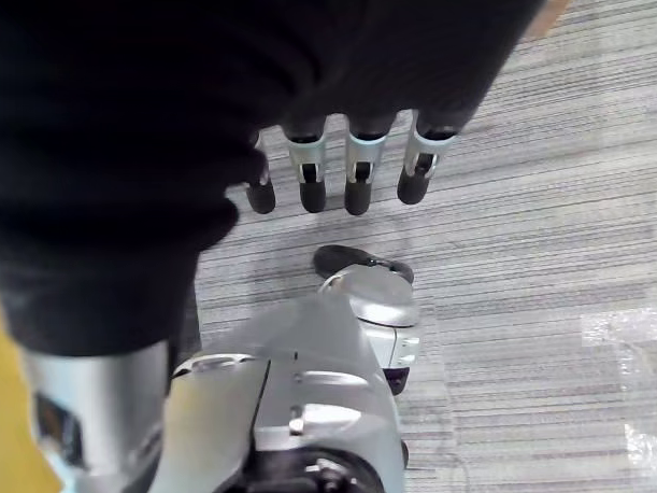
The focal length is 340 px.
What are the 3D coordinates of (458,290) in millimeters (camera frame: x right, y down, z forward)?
(222, 76, 595)

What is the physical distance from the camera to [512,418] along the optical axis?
0.582 meters

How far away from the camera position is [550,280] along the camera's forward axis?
1.890 feet

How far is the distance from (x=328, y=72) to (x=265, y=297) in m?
0.603

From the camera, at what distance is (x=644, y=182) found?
55.9 centimetres

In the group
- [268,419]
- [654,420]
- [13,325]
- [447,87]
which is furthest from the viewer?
[654,420]

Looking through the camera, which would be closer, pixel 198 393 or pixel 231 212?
pixel 231 212

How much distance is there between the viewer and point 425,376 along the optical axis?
1.977 ft

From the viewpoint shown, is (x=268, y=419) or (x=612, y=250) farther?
(x=612, y=250)

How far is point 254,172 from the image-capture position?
0.242ft

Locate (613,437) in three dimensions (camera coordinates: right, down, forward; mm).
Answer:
(459, 309, 560)

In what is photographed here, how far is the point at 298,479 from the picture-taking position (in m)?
0.130

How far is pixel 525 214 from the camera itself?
582 millimetres

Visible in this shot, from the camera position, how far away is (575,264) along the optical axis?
0.571m

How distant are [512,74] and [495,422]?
1.901ft

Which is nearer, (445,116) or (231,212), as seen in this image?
(231,212)

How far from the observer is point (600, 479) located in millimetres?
562

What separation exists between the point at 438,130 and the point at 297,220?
1.731ft

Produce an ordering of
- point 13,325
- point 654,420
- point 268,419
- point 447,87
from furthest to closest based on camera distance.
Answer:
point 654,420 → point 268,419 → point 447,87 → point 13,325

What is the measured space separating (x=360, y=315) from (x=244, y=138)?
0.306m

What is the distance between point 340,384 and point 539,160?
56.1cm

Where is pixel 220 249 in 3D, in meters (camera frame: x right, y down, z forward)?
(-0.216, 0.006, 0.665)

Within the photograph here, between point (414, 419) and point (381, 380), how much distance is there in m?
0.472
